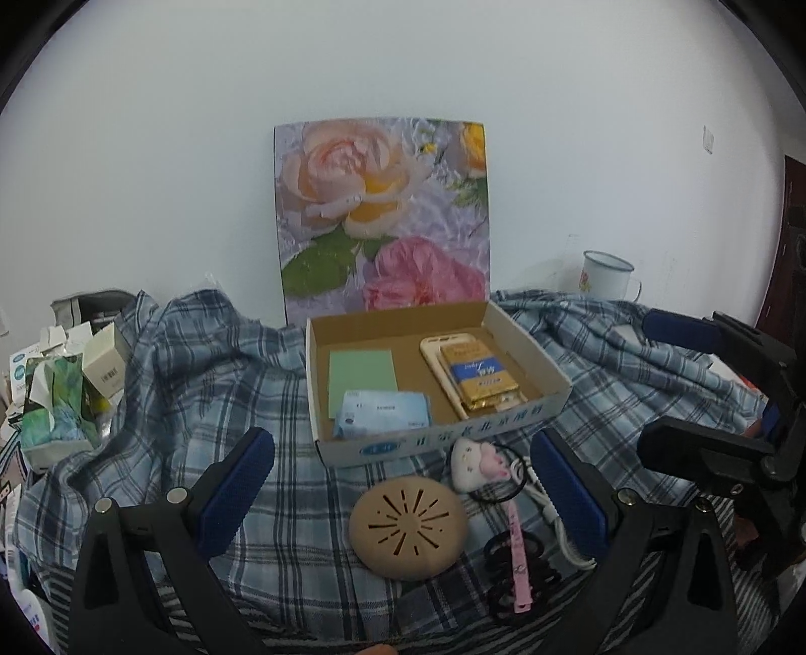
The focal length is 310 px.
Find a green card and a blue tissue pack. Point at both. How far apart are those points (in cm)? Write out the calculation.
Green card: pixel (353, 369), depth ≈ 32.2 cm
Blue tissue pack: pixel (367, 412), depth ≈ 24.9 cm
Difference across the image ≈ 3.7 cm
Depth difference = 32.2 - 24.9 = 7.3 cm
Total distance = √(difference across the image² + depth difference²) = √(3.7² + 7.3²) = 8.2 cm
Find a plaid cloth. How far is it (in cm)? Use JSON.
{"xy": [208, 374], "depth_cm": 31.0}
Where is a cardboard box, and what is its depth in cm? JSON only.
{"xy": [398, 330], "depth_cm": 38.7}
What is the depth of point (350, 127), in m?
0.336
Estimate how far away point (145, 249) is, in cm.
34.1
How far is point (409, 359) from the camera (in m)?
0.353
